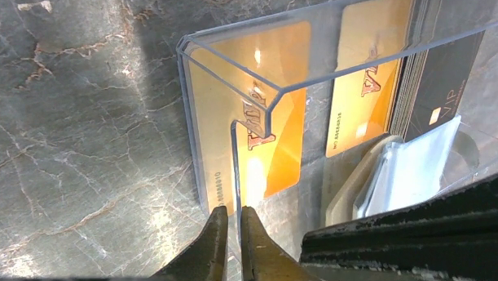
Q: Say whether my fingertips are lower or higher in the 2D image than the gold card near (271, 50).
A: lower
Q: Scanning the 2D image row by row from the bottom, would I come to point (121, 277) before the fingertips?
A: yes
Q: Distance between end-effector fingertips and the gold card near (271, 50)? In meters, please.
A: 0.074
